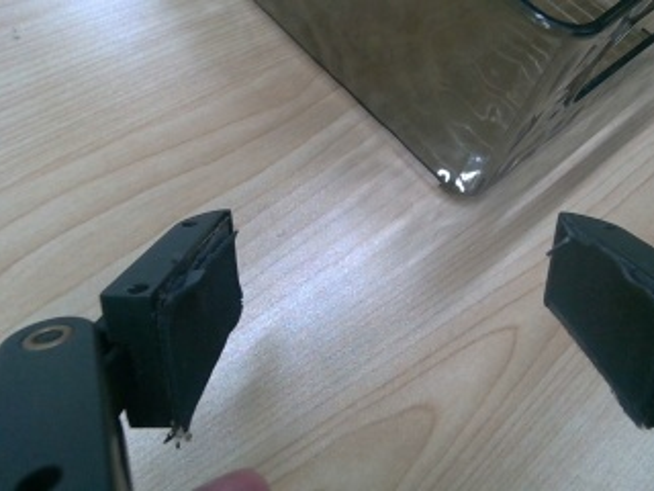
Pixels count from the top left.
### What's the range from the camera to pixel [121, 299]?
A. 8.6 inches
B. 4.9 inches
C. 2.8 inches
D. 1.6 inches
C.

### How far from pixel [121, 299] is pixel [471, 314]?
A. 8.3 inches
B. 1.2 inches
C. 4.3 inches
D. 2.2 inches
C.

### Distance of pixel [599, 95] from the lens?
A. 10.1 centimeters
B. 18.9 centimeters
B.

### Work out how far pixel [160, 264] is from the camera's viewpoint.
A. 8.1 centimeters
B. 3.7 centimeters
A.

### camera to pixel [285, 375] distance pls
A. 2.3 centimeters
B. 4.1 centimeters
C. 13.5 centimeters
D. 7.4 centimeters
C.

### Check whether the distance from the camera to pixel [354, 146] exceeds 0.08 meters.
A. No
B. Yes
B.

